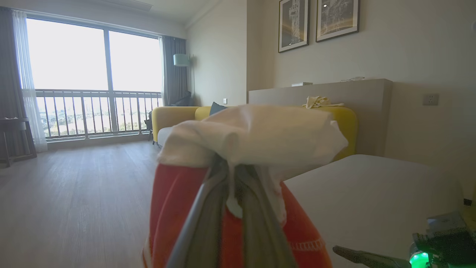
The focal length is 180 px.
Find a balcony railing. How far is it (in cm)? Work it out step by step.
Position in the image: (80, 112)
Edges: (99, 91), (99, 134)
Apparent size = 134 − 91 = 43 px
True size ≈ 72.6 cm
Distance = focal length × true size ÷ apparent size = 180 × 72.6 ÷ 43 = 303.9 cm
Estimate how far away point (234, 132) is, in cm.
8.6
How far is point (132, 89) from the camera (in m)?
3.293
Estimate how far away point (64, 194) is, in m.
1.377
